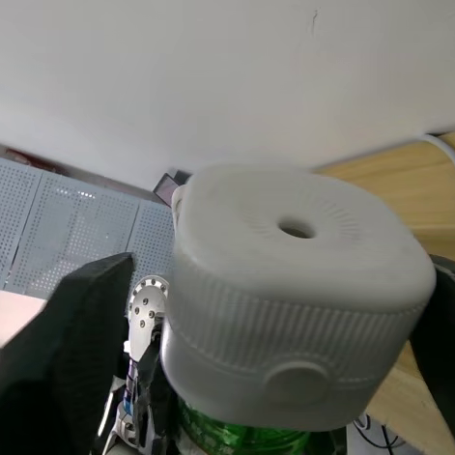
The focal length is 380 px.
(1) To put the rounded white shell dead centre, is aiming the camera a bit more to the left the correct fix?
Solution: no
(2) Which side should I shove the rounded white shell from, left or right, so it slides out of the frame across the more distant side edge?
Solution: right
